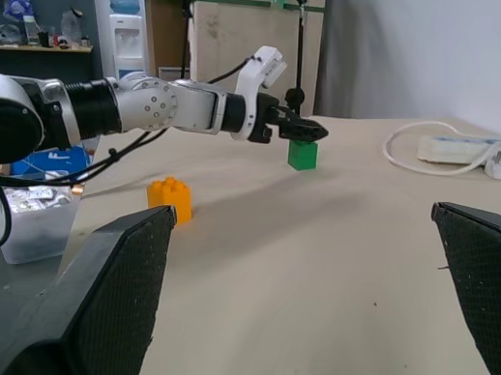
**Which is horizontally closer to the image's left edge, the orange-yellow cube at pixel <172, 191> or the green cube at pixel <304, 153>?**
the orange-yellow cube

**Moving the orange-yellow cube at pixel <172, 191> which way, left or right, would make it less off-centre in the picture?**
right

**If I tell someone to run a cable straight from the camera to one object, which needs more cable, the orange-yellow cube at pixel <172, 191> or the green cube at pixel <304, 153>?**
the green cube

